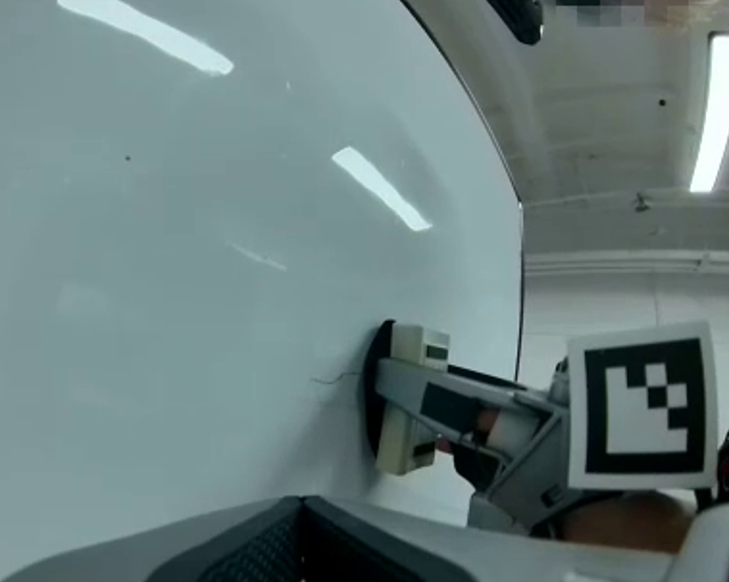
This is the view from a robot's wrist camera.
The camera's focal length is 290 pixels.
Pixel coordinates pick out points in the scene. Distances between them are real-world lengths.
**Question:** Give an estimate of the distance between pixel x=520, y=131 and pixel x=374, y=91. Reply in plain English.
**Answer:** I get 3.101m.

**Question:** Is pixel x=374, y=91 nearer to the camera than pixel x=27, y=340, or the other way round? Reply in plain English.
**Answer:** Pretty sure it's pixel x=27, y=340.

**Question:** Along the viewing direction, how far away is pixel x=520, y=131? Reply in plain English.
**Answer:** Somewhere near 2.646m.

